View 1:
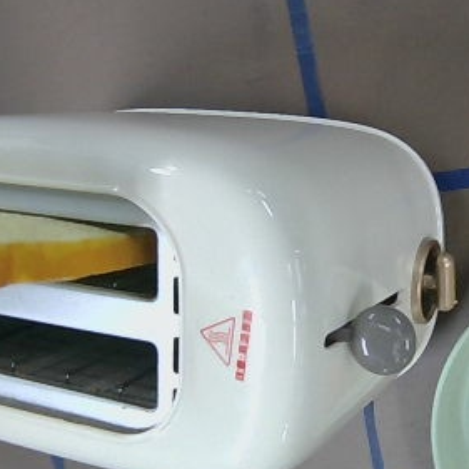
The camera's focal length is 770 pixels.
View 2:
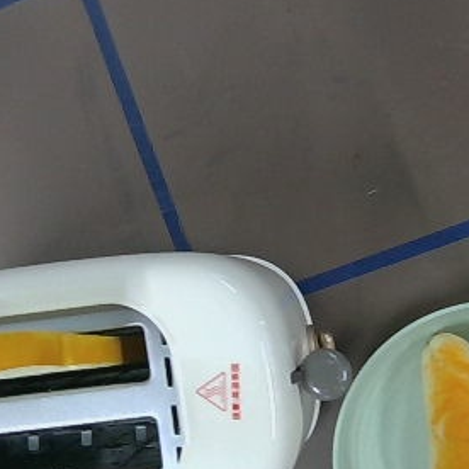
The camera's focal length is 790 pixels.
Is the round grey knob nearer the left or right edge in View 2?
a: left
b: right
b
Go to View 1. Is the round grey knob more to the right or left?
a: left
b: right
b
